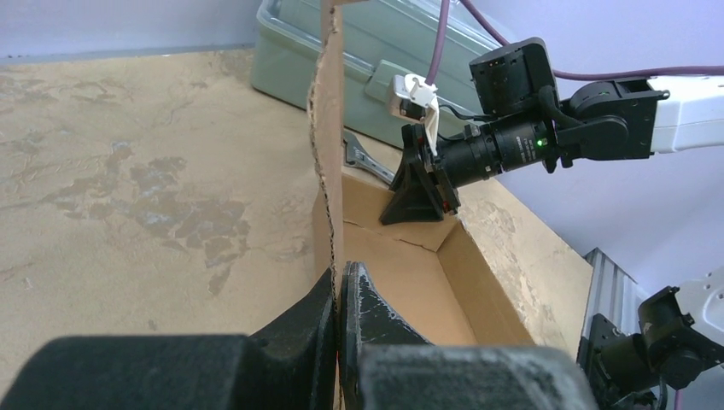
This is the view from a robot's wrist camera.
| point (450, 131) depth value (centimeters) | 59.8 |
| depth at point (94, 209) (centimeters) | 33.0 |
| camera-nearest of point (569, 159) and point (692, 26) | point (569, 159) |
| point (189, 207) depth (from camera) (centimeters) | 37.7 |
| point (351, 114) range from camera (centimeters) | 57.7 |
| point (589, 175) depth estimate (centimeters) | 69.9 |
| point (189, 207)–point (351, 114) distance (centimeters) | 29.4 |
